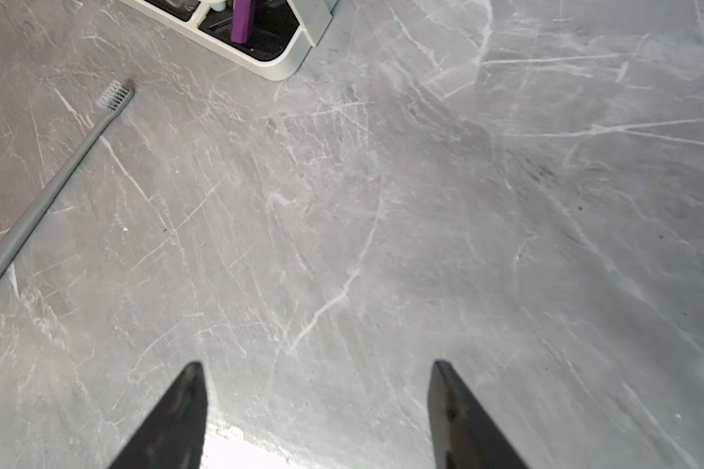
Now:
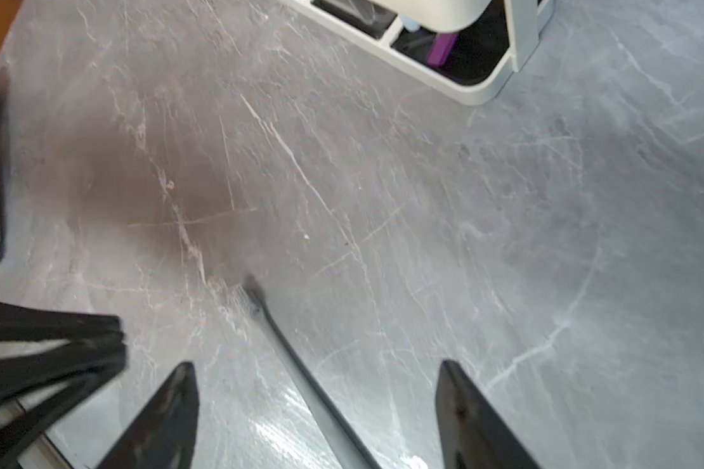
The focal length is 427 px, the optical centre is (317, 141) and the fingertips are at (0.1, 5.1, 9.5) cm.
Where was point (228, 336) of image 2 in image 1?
[45, 349]
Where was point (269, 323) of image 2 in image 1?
[88, 326]
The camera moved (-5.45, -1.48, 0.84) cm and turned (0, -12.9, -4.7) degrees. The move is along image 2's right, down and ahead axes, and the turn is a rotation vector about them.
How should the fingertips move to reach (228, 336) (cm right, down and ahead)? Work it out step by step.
In image 1: (45, 349)
Lens distortion: small
Corrected for the turn = (45, 349) rotated by (0, 12.9, 4.7) degrees = (151, 310)
Parallax in x = 151 − 228 = -77 px
Pixels from centre = 151 − 317 = -166 px
Depth = (focal length × move right − pixels from centre × move ahead) / parallax = (427 × (-5.45) − (-166) × 0.84) / (-77) = (-2327.15 − (-139.44)) / (-77) = -2187.71 / (-77) = 28.4 cm
Right of the camera ≈ -5.9 cm
Down from the camera ≈ 12.1 cm
From the fingertips = (right, down, depth) − fingertips = (-5.9, 12.1, 28.4) − (0.1, 5.1, 9.5) = (-6.0, 7.0, 18.9) cm
Would the fingertips close on that exact spot? no
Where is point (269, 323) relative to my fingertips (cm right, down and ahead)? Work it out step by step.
In image 1: (88, 326)
Lens distortion: small
Corrected for the turn = (88, 326) rotated by (0, 12.9, 4.7) degrees = (187, 296)
Parallax in x = 187 − 269 = -82 px
Pixels from centre = 187 − 317 = -130 px
Depth = (focal length × move right − pixels from centre × move ahead) / parallax = (427 × (-5.45) − (-130) × 0.84) / (-82) = (-2327.15 − (-109.2)) / (-82) = -2217.95 / (-82) = 27.0 cm
Right of the camera ≈ -3.0 cm
Down from the camera ≈ 10.8 cm
From the fingertips = (right, down, depth) − fingertips = (-3.0, 10.8, 27.0) − (0.1, 5.1, 9.5) = (-3.1, 5.7, 17.5) cm
Would the fingertips close on that exact spot? no
